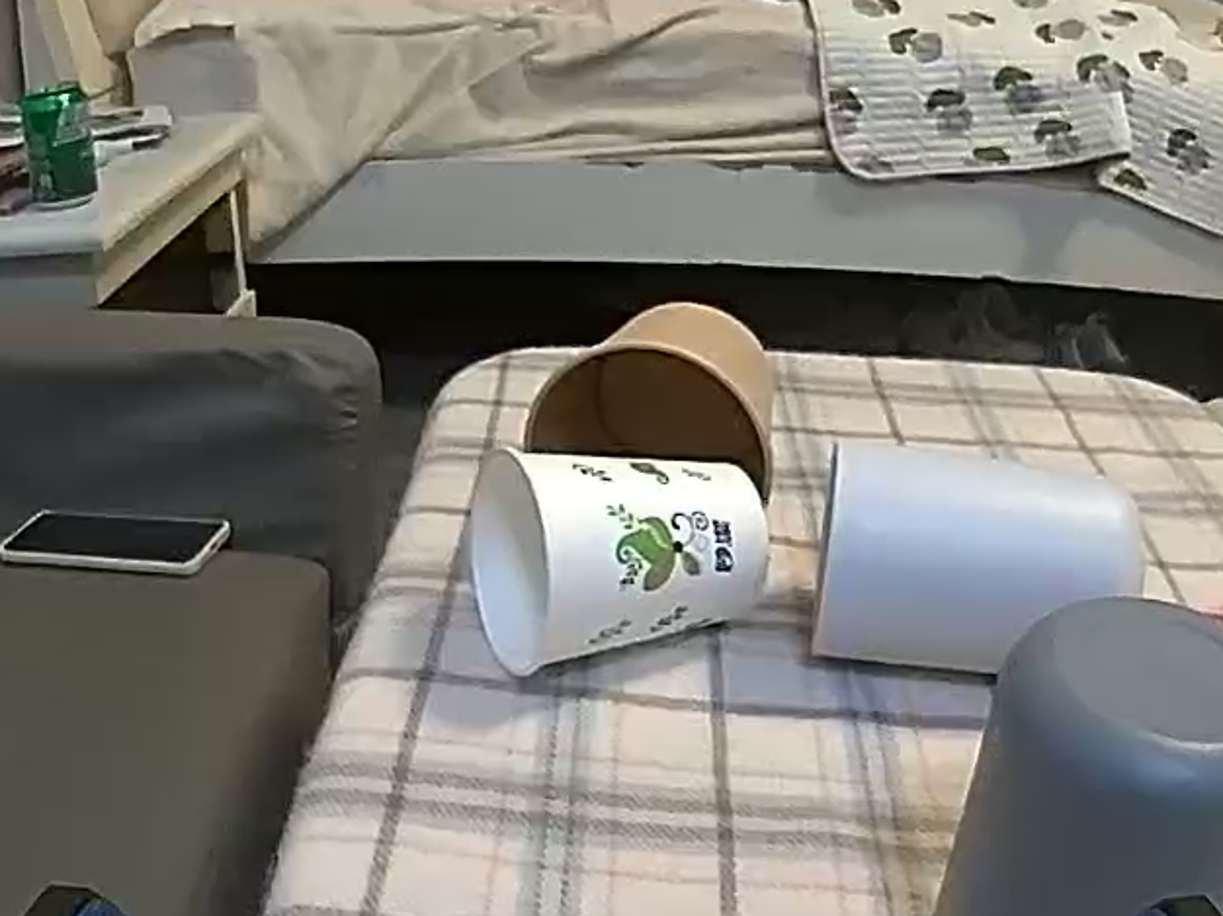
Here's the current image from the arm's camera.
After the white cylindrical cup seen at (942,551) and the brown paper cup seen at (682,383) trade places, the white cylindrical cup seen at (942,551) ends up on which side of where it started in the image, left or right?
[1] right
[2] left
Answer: 2
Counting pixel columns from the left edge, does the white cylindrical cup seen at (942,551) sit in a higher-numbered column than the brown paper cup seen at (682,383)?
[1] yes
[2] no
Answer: 1
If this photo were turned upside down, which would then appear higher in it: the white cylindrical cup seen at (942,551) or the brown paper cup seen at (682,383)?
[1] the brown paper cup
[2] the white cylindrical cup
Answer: 2
